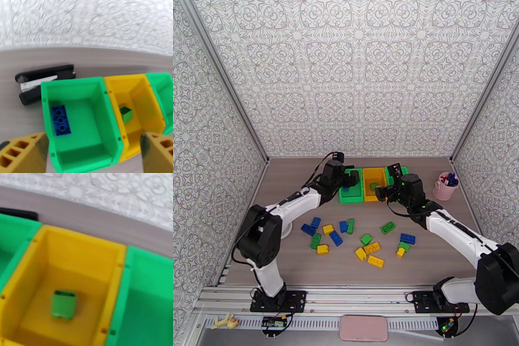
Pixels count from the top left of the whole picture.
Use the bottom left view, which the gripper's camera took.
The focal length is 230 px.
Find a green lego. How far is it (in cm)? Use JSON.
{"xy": [65, 304], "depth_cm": 29.6}
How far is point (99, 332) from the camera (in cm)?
22.1
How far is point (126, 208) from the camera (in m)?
0.461
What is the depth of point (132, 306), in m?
0.320
